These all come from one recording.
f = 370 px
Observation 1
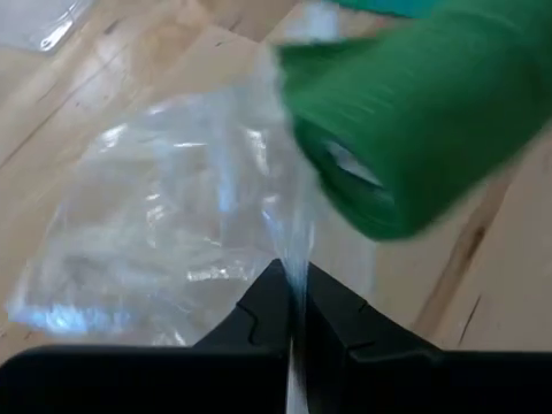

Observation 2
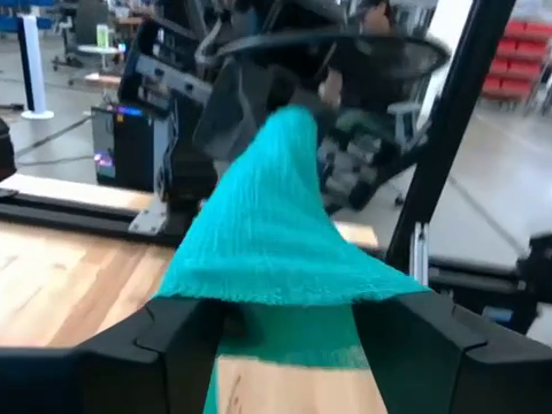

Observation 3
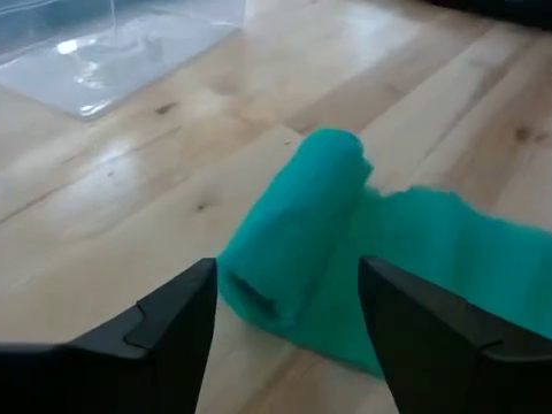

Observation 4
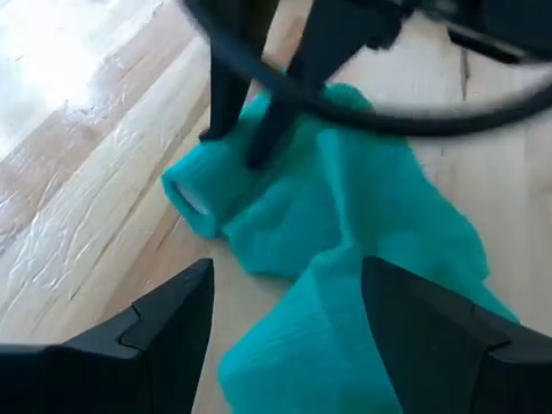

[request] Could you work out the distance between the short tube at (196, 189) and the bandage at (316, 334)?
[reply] 7.4 centimetres
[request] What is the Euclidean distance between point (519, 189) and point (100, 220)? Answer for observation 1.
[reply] 22.2 centimetres
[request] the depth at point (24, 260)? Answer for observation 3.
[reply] 15.6 centimetres
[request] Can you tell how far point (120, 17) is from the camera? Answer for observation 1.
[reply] 28.2 centimetres
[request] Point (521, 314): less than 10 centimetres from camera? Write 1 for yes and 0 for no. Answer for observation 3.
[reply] 0
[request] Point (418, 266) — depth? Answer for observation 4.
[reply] 13.2 centimetres
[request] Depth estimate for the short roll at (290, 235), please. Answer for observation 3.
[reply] 14.6 centimetres
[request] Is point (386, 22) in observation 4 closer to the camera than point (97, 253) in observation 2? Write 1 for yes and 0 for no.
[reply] 1
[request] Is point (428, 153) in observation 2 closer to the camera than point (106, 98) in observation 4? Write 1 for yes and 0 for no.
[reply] 0
